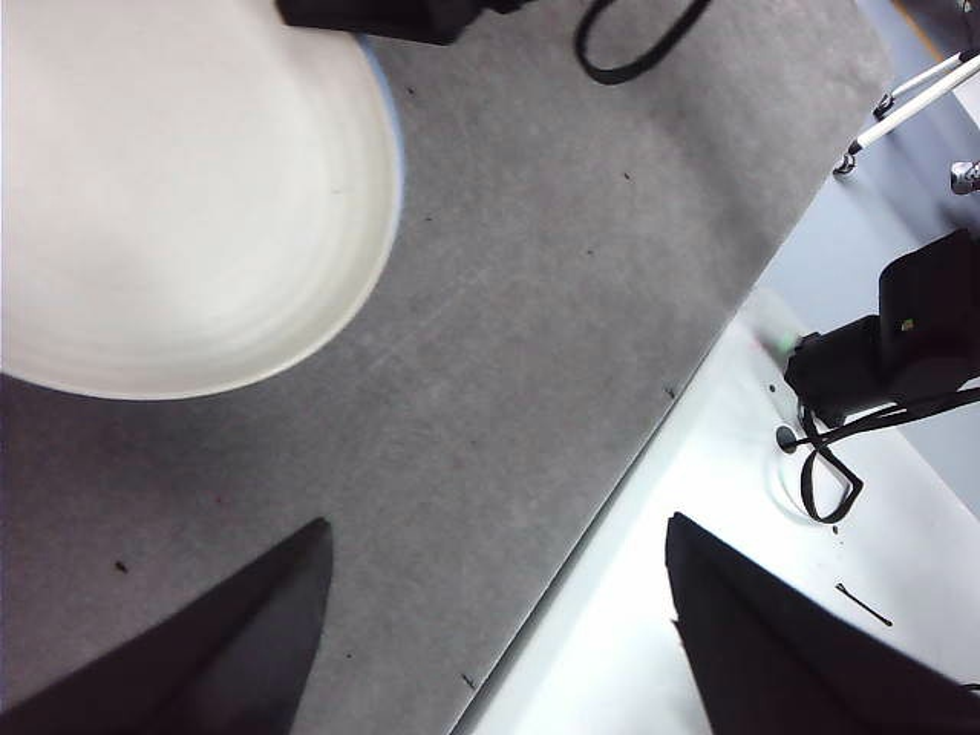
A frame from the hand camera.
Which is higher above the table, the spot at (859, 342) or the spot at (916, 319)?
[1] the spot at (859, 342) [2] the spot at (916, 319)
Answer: 2
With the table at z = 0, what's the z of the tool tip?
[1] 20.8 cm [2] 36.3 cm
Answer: 1
